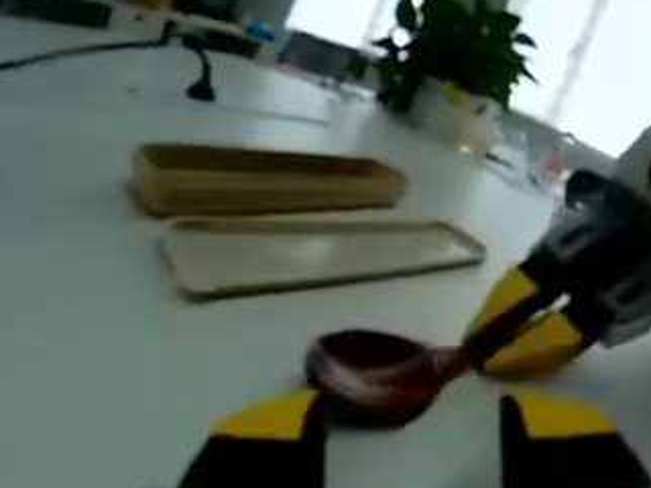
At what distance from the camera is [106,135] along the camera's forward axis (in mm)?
289

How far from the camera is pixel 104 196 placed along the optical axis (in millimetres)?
214

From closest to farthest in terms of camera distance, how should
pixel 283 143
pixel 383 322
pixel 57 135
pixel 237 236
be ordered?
pixel 383 322
pixel 237 236
pixel 57 135
pixel 283 143

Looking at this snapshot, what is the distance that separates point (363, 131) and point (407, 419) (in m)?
0.590

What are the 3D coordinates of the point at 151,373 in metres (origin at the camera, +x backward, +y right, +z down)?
(-0.128, -0.059, 0.042)

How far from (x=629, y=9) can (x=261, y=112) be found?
2.450 m

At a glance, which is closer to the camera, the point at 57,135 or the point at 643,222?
the point at 643,222

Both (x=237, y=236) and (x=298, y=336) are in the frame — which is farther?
(x=237, y=236)

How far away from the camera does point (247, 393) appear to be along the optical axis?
0.445 ft

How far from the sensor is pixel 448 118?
34.14 inches

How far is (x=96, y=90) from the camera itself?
1.253ft

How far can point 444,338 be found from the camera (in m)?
0.202

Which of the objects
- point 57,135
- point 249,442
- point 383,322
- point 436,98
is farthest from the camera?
point 436,98

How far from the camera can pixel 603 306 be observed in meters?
0.176

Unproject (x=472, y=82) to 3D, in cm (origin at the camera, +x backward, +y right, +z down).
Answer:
(-92.3, 34.4, -38.8)

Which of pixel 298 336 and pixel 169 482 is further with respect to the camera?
pixel 298 336

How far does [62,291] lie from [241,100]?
0.464m

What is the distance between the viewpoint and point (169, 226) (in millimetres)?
203

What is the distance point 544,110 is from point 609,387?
96.85 inches

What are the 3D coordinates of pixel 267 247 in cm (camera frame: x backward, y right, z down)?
(-22.9, -3.1, 0.2)

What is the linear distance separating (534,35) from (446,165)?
220.9cm

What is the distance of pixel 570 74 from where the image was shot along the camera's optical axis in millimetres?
2047

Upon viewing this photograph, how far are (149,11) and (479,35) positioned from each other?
231.3 centimetres
